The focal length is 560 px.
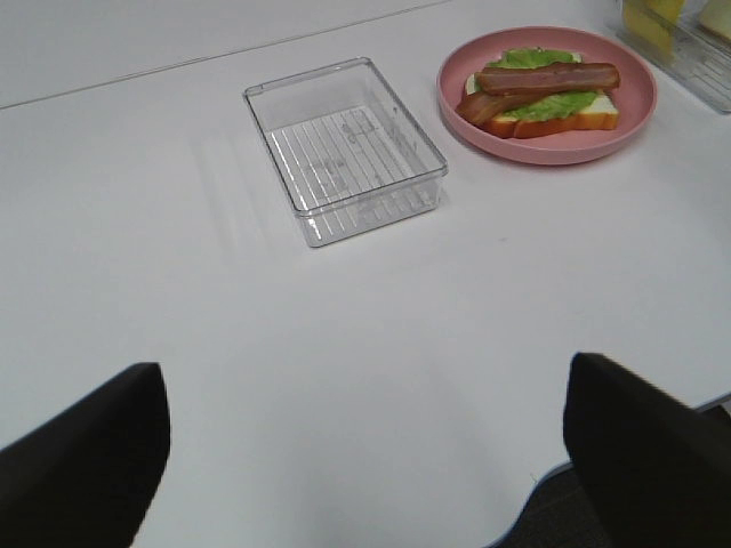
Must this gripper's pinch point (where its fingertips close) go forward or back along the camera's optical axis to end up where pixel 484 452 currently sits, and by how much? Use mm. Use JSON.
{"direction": "forward", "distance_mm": 236}

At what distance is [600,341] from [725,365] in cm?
8.1

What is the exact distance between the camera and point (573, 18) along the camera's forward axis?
699 millimetres

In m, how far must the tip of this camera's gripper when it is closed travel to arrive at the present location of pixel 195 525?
0.274

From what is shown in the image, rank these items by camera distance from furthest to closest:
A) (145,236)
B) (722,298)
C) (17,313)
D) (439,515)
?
(145,236), (17,313), (722,298), (439,515)

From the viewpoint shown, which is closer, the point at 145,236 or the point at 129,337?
the point at 129,337

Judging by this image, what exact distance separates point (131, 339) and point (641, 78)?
52.6 centimetres

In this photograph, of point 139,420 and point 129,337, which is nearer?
point 139,420

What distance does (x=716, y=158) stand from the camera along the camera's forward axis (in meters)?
0.522

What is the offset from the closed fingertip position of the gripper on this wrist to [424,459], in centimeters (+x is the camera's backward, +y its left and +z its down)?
(-23.5, -3.8, 10.1)

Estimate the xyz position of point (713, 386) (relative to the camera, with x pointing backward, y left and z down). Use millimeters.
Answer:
(-377, -232, 91)

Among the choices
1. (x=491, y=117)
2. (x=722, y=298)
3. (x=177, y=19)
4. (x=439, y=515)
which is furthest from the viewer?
(x=177, y=19)

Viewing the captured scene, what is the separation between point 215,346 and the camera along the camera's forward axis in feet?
1.378

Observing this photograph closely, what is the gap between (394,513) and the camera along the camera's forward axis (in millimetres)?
336

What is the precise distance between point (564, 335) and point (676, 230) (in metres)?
0.148

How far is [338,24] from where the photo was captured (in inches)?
28.45

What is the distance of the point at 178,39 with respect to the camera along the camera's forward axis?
28.34 inches

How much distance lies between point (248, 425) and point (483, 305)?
0.628 ft

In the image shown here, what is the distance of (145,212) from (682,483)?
1.651 feet

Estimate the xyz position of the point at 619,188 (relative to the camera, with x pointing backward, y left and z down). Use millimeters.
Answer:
(-503, -227, -53)

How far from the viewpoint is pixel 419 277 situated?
1.479 feet

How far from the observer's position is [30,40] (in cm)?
73.9

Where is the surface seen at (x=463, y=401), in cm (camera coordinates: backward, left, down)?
(-38.0, -6.7, 10.2)

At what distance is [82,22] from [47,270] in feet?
1.460

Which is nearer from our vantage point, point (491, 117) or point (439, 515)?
point (439, 515)

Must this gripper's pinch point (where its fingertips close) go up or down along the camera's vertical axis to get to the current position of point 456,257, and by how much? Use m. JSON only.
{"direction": "up", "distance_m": 0.025}

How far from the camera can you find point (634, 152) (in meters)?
0.533
